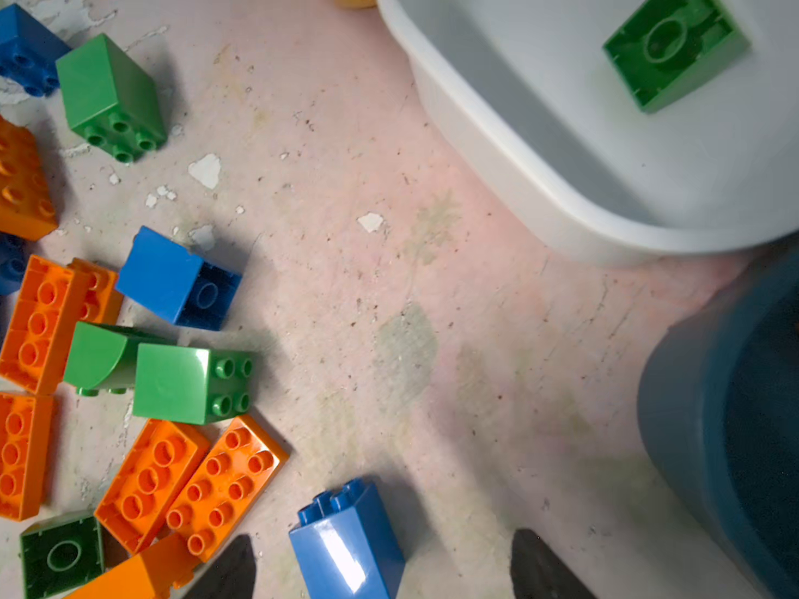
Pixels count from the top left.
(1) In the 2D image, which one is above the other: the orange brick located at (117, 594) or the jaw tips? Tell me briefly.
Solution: In the 2D image, the jaw tips are above the orange brick located at (117, 594).
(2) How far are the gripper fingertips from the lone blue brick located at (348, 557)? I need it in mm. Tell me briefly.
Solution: 62 mm in a straight line.
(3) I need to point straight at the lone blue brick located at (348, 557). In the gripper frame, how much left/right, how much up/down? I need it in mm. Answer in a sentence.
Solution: Aligning the claw with the lone blue brick located at (348, 557) in the gripper's frame takes 11 mm left and 51 mm down.
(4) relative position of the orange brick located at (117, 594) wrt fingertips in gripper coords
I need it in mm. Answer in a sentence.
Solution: The fingertips need to go 117 mm left, 84 mm down and 40 mm forward.
